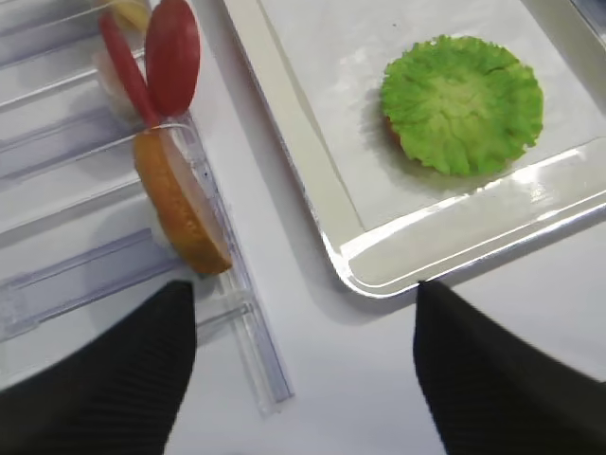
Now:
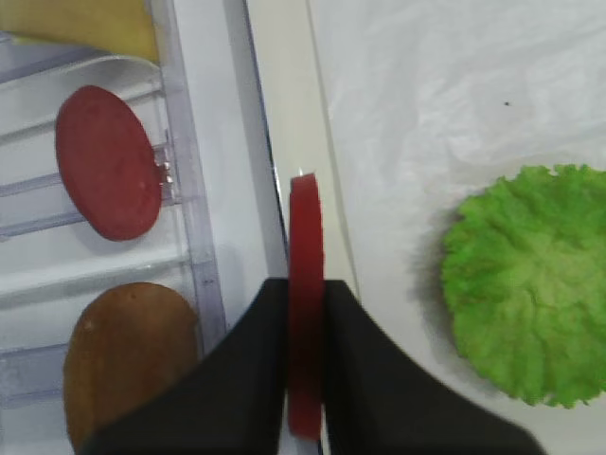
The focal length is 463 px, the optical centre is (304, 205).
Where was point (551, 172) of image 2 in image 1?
[432, 43]
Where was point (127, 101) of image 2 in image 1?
hidden
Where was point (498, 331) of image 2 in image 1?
[430, 140]
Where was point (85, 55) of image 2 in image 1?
[80, 41]
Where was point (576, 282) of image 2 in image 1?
[466, 100]
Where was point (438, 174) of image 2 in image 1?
[364, 70]
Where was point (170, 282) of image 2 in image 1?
hidden
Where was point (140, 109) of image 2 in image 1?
hidden
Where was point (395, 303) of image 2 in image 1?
[356, 156]
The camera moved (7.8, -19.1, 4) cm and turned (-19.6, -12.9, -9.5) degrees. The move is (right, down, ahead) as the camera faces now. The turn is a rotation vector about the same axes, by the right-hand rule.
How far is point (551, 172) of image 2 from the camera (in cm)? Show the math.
Match in image 1: (432, 43)
Lens distortion: small
Without the rotation = (432, 43) rotated by (19.6, 12.9, 9.5) degrees = (650, -158)
Shift in y = -158 - 172 = -330 px
Pixels from centre = -158 - 205 = -363 px
Depth = (focal length * move down - pixels from centre * move ahead) / shift = (463 * (-19.1) - (-363) * 4) / (-330) = (-8843.3 - (-1452)) / (-330) = -7391.3 / (-330) = 22.4 cm
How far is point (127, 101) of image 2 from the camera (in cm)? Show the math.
Match in image 1: hidden, so can't triangulate
Depth by eye ~ 30.5 cm
